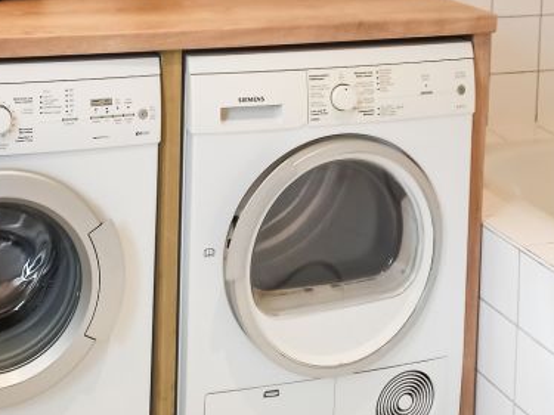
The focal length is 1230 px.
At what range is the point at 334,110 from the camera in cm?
229

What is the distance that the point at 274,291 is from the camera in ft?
7.95

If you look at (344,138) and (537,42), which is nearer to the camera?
(344,138)

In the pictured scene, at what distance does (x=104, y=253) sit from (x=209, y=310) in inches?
9.6

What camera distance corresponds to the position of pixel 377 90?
2327mm

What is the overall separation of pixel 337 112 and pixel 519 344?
604mm

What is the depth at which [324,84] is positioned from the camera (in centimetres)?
229

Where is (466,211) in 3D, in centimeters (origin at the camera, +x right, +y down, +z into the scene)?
(38, 1, 249)

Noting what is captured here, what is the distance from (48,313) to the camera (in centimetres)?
226

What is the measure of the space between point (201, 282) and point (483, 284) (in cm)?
64

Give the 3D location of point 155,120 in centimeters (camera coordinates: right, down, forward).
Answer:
(-22, -15, 219)

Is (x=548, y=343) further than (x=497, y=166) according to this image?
No

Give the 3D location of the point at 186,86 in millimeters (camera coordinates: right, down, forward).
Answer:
(-162, -218, 2217)

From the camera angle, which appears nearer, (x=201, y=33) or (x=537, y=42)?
(x=201, y=33)

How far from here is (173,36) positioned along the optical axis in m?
2.18

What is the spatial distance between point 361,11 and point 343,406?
0.79 metres

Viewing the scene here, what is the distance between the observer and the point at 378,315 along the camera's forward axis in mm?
2458

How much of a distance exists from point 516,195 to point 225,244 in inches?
36.4

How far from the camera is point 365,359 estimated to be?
2446 millimetres

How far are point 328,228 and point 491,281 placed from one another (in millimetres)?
369

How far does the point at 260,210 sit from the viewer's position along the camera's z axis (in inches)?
89.0
